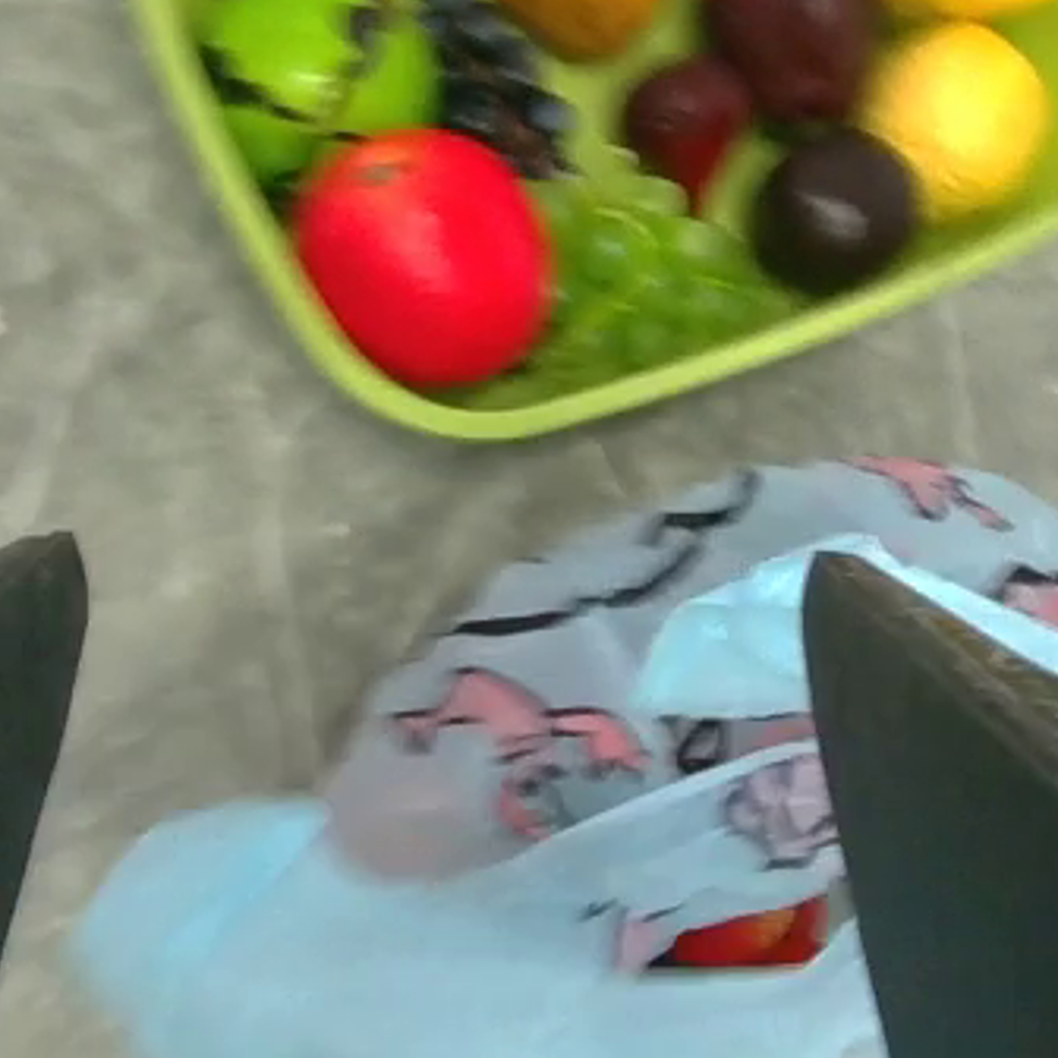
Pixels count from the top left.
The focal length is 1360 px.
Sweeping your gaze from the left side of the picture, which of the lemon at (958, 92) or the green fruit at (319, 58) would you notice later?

The lemon

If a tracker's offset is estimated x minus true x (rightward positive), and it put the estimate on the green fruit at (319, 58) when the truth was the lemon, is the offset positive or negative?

Negative

